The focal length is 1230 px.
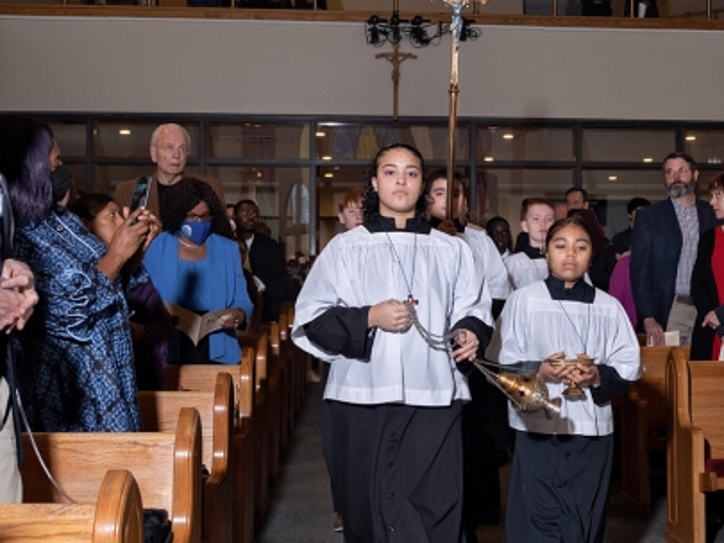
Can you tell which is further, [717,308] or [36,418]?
[717,308]

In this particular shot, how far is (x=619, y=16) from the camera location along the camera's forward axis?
508 inches

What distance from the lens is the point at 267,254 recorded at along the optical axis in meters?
8.40

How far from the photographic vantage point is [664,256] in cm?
668

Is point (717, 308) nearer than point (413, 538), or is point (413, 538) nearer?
point (413, 538)

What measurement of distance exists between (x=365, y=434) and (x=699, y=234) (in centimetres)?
349

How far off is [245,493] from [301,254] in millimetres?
8039

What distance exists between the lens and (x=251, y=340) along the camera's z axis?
6.48 meters

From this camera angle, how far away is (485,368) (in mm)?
3624

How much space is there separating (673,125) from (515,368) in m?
9.69

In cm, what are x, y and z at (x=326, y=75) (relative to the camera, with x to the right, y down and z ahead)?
(-37, -206, 1289)

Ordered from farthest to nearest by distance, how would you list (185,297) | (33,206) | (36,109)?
(36,109), (185,297), (33,206)

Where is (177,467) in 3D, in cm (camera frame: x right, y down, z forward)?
(-47, 50, 322)

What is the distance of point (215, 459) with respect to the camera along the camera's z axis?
4.13 m

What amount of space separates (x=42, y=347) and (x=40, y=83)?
378 inches

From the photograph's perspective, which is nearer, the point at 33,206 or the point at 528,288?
the point at 33,206

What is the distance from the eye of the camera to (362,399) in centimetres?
369

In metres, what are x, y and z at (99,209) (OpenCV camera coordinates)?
(-1.00, -0.24, 4.79)

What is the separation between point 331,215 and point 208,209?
26.5ft

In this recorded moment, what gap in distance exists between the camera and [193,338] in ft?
18.4

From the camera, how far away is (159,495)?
3.35 metres

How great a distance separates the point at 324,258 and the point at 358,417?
51 cm

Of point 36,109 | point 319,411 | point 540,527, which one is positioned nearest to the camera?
point 540,527
